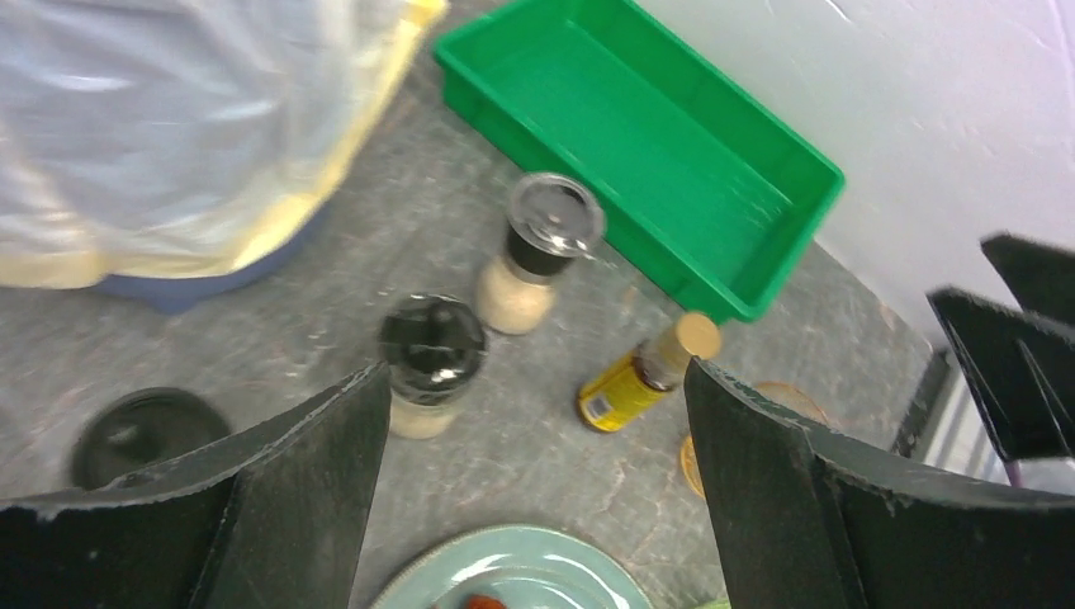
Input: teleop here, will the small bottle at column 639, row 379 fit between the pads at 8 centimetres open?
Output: yes
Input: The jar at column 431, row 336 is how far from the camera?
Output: 30.4 centimetres
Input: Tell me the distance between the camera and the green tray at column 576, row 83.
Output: 59.7 centimetres
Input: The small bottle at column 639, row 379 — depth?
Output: 34.5 centimetres
